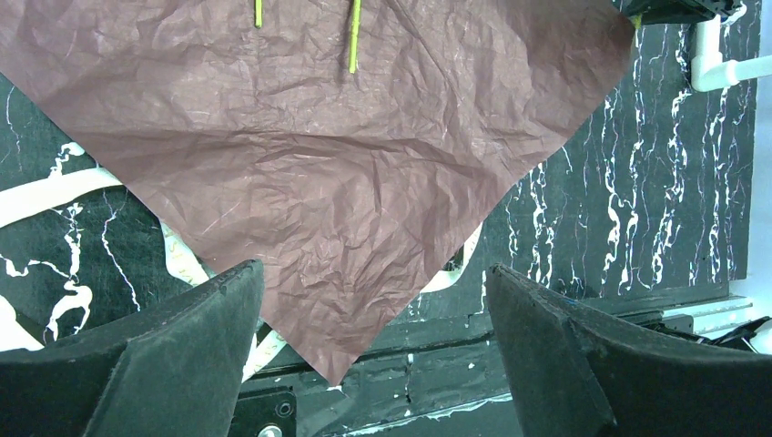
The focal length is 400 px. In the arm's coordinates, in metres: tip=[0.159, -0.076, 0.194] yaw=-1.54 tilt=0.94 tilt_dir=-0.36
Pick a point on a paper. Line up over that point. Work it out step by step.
Paper: at (317, 168)
Where the gripper would land: (269, 237)
Offset right in the image: about 0.039 m
Offset up in the image: about 0.055 m
Image right, in the arm's axes = (cos(yaw), sin(yaw)) = (cos(-1.54), sin(-1.54)) = (0.031, -1.000)
Image up, in the arm's axes = (-sin(yaw), cos(yaw)) = (1.000, 0.031)
Move = offset right * image right + offset up * image up = 0.039 * (0.031, -1.000) + 0.055 * (1.000, 0.031) = (0.056, -0.037) m
New position = tip + move = (0.159, -0.076) + (0.056, -0.037) = (0.215, -0.113) m
Distance to move = sqrt(0.056^2 + (-0.037)^2) = 0.067 m
Lined up before the move (within 0.02 m)? 0.067 >= 0.02, so no
